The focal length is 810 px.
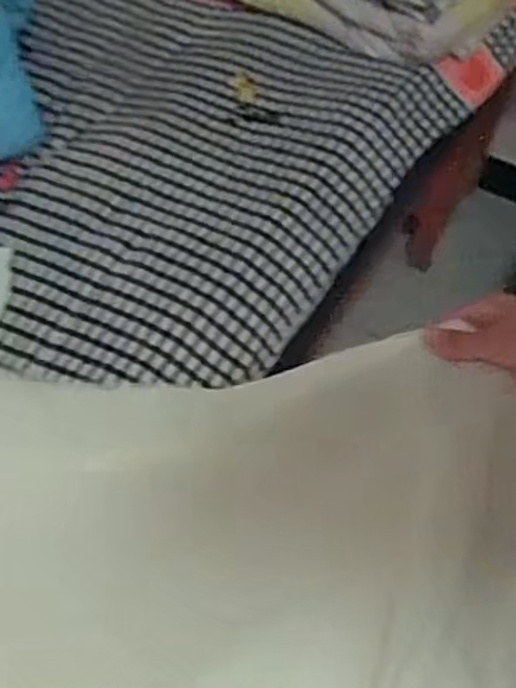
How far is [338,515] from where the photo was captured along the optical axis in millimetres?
637

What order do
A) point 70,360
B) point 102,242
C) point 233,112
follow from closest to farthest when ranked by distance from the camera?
1. point 70,360
2. point 102,242
3. point 233,112

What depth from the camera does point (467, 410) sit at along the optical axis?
0.631 metres

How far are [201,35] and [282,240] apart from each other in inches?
17.28

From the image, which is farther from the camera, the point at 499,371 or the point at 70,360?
the point at 70,360

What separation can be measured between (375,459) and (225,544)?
0.136 meters

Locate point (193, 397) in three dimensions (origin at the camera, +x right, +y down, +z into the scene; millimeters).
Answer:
(-58, 47, 720)

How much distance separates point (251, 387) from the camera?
69.7 centimetres

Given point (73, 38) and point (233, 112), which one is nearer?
point (233, 112)

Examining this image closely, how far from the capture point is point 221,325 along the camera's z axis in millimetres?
923

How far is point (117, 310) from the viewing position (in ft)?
3.031

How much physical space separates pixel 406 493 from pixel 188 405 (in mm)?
203

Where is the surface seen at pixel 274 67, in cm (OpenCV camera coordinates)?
(2.3, -39.9, 116.4)

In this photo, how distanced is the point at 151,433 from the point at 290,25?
0.717 m

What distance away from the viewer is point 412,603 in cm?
59.6

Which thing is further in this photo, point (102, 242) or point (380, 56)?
point (380, 56)

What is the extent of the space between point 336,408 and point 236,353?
283 mm

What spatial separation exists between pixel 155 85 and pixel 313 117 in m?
0.255

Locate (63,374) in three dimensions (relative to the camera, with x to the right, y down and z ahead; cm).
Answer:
(-21.0, 3.3, 87.3)

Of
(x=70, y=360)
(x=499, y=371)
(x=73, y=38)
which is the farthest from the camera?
(x=73, y=38)

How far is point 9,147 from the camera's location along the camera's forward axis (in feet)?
3.554

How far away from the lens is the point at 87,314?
0.926 m

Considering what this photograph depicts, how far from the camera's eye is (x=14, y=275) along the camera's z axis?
0.953 m
